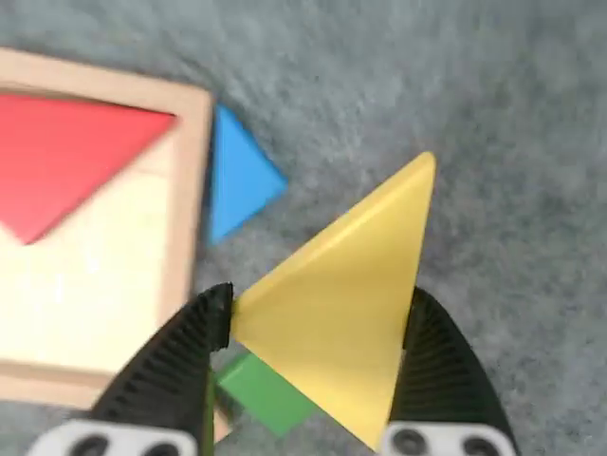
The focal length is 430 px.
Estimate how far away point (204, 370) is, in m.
0.090
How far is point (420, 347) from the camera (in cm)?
10.1
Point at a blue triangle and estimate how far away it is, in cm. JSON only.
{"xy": [239, 180], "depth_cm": 14.6}
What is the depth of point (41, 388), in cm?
15.6
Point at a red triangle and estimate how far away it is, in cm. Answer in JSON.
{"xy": [66, 153], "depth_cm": 14.0}
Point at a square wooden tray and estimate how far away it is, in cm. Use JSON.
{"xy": [192, 190], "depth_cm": 14.7}
